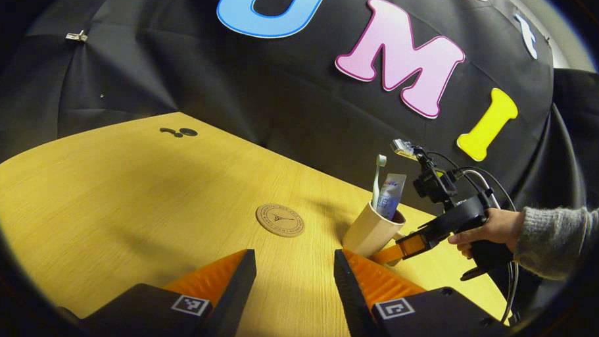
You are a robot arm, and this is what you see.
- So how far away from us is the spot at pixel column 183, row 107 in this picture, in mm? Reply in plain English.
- The spot at pixel column 183, row 107 has a depth from the camera of 602mm.
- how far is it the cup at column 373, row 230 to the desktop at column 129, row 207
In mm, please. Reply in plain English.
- Measured in 3D, the distance from the cup at column 373, row 230 to the desktop at column 129, row 207 is 370mm.
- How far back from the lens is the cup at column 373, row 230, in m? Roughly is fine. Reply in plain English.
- The distance from the camera to the cup at column 373, row 230 is 0.31m.
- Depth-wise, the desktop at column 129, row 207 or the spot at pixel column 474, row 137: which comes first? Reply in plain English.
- Between the spot at pixel column 474, row 137 and the desktop at column 129, row 207, the nearer to the camera turns out to be the desktop at column 129, row 207.
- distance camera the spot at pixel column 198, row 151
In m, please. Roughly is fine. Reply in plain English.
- The estimated depth of the spot at pixel column 198, row 151 from the camera is 0.46m.
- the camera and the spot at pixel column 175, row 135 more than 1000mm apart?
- no
